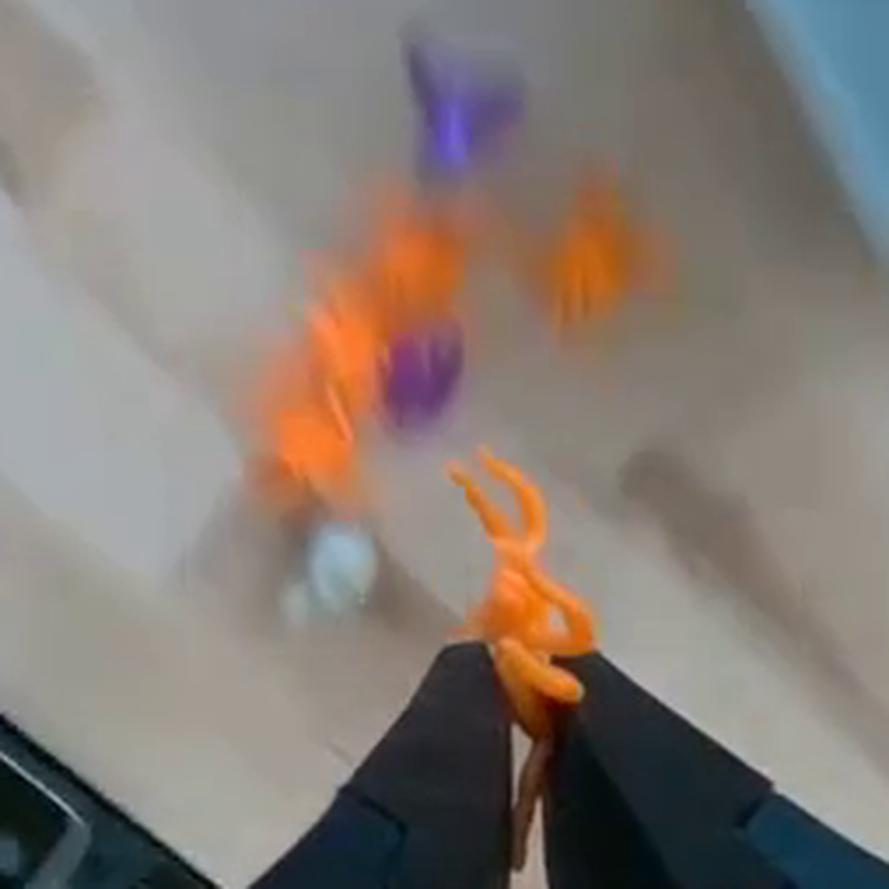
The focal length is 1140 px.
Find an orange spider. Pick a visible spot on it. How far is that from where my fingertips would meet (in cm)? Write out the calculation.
Where the fingertips would meet: pixel (538, 695), depth ≈ 10.9 cm
Orange spider: pixel (600, 260), depth ≈ 21.9 cm
Ahead = object depth - fingertip depth = 21.9 - 10.9 = 11.0 cm
Right of the fingertips ≈ 2.3 cm
Down from the fingertips ≈ -6.5 cm
Total distance = √(ahead² + right² + down²) = √(11.0² + 2.3² + (-6.5)²) = 13.0 cm
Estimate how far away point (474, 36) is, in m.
0.209
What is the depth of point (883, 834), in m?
0.252
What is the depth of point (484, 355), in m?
0.228
